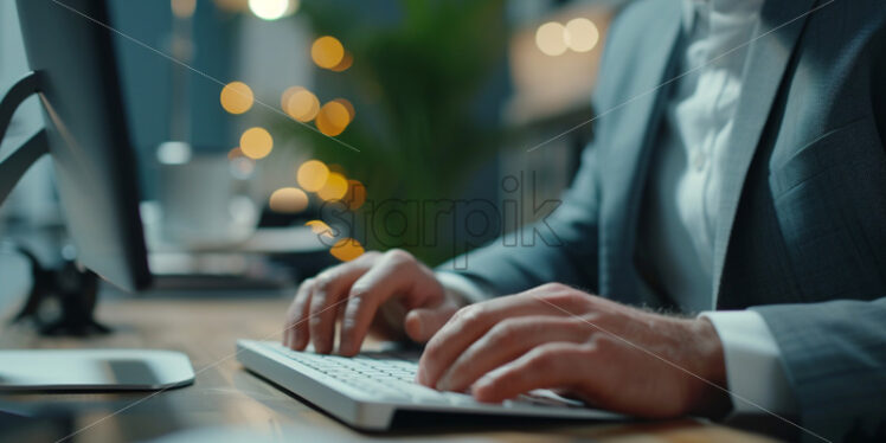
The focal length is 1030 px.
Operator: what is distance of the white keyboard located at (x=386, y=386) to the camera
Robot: 59.3 cm
